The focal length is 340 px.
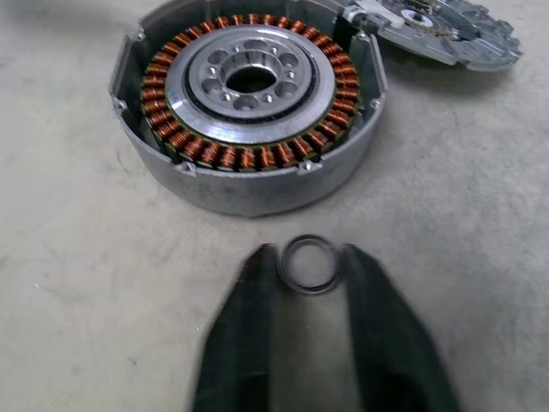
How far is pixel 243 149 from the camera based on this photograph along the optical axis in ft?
0.342

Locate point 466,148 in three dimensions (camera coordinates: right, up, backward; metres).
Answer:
(0.077, 0.023, -0.132)

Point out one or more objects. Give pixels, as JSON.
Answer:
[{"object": "small ring", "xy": [310, 263]}]

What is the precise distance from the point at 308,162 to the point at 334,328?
4.9cm

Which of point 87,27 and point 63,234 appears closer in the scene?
point 63,234

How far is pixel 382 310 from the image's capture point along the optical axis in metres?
0.070

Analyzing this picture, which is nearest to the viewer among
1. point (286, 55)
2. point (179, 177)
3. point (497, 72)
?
point (179, 177)

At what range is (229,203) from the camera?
105mm

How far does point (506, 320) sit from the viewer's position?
10.2 centimetres

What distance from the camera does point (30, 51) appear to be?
0.509 feet

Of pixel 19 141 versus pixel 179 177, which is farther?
pixel 19 141

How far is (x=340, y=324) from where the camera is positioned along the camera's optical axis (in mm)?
100

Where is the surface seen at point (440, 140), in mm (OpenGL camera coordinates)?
(68, 26, -133)

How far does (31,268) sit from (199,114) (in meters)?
0.074

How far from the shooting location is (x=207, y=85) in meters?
0.115

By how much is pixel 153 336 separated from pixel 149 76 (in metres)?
0.086

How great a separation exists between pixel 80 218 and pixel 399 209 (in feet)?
0.366

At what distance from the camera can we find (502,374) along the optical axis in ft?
0.311
